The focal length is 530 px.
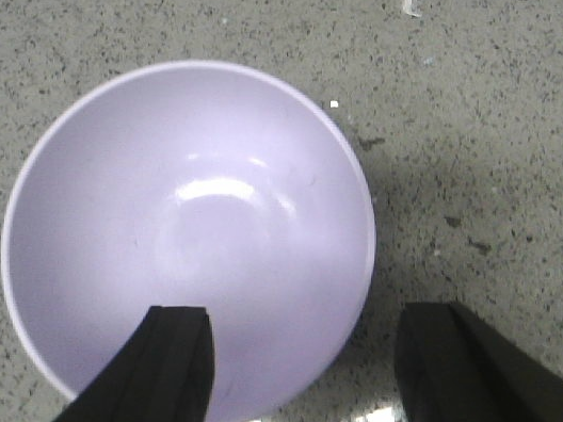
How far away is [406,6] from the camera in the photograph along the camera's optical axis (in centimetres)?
27.3

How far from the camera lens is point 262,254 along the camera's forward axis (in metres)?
0.241

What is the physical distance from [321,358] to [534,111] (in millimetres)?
168

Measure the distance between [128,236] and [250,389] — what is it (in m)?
0.088

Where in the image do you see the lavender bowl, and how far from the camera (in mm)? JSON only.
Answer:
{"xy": [187, 228], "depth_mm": 244}

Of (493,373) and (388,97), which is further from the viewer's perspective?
(388,97)

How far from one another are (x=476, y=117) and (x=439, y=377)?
0.652 feet

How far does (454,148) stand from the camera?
0.256 meters

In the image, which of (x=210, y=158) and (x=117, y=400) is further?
(x=210, y=158)

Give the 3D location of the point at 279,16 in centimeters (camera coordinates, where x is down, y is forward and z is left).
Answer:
(-10.1, 27.4, 0.1)

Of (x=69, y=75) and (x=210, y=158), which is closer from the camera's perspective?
(x=210, y=158)

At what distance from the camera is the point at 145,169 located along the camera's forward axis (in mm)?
234

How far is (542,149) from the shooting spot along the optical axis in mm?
254

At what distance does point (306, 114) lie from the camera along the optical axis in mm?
204

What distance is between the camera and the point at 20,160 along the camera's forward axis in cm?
26.3

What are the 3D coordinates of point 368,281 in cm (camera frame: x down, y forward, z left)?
(2.5, 18.7, -3.1)

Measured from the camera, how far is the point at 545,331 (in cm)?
23.7
